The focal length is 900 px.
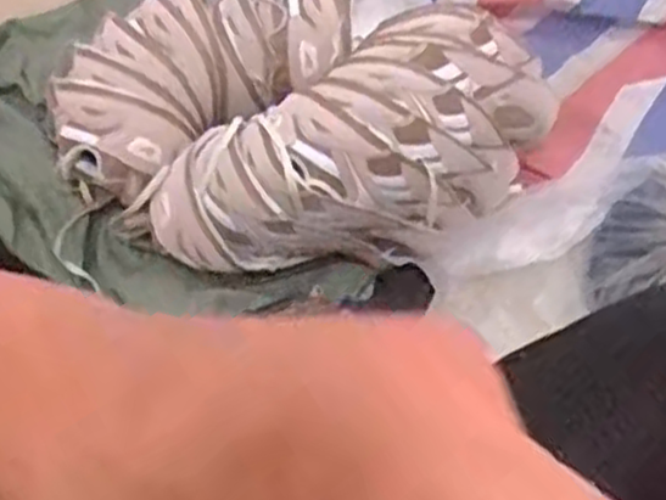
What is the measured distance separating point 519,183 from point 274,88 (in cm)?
29.9

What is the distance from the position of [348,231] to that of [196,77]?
0.27 metres

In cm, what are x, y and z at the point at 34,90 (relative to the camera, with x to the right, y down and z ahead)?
(-39.6, -21.2, 118.9)

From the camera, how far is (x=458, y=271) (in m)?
0.93

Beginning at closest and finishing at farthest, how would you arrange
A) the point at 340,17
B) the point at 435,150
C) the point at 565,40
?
the point at 435,150, the point at 340,17, the point at 565,40

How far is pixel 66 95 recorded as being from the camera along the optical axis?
0.97 metres

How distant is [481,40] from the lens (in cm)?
96.4

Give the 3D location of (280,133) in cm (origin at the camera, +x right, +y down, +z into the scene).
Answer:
(-5.2, -11.6, 89.2)

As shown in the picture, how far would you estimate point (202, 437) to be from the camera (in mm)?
119

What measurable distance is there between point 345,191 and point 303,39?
0.739 ft

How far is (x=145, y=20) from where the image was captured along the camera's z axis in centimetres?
99.9

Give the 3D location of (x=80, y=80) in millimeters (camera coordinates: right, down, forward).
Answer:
(-273, -183, 969)

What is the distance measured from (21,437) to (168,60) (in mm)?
932

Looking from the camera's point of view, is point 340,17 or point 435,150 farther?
point 340,17

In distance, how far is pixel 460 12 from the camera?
3.123ft

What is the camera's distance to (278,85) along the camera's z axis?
1.03 m

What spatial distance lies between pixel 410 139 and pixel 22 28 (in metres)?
0.71

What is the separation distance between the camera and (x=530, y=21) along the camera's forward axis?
121.4cm

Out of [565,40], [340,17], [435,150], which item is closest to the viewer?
[435,150]

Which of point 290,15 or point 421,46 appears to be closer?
point 421,46

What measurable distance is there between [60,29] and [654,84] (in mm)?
829

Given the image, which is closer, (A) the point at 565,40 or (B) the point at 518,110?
(B) the point at 518,110

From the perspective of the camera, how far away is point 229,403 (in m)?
0.12
